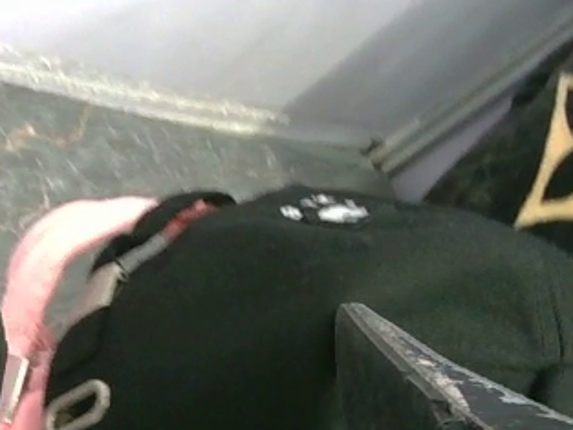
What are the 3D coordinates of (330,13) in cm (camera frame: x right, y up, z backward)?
(3.5, 17.0, -61.8)

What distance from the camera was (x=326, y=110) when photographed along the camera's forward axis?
30.02 inches

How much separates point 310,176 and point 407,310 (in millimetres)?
592

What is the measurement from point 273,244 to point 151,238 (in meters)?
0.05

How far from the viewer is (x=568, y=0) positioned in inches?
29.43

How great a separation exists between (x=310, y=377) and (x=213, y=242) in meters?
0.05

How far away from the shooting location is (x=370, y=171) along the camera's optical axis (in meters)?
0.86

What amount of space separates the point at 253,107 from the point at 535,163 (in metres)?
0.26

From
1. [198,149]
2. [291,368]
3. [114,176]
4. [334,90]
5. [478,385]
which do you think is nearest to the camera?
[478,385]

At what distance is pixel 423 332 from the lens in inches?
6.58

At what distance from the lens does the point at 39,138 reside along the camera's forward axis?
51.1 centimetres

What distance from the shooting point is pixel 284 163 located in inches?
28.92

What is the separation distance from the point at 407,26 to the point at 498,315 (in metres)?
0.54

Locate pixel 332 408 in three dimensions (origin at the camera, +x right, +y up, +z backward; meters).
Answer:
(0.009, -0.041, -0.153)

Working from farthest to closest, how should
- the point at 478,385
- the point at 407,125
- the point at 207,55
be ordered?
1. the point at 407,125
2. the point at 207,55
3. the point at 478,385

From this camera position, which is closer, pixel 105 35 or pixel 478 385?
pixel 478 385

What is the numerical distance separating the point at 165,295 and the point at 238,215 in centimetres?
3.4

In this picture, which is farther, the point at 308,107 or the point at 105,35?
the point at 308,107

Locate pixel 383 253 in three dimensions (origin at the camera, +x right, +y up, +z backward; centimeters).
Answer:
(2.2, -0.9, -17.4)

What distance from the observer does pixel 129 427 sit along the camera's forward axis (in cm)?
16.3

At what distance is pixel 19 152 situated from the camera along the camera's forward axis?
49.0 centimetres

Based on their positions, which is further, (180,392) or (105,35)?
(105,35)

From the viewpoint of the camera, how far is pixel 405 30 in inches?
27.03
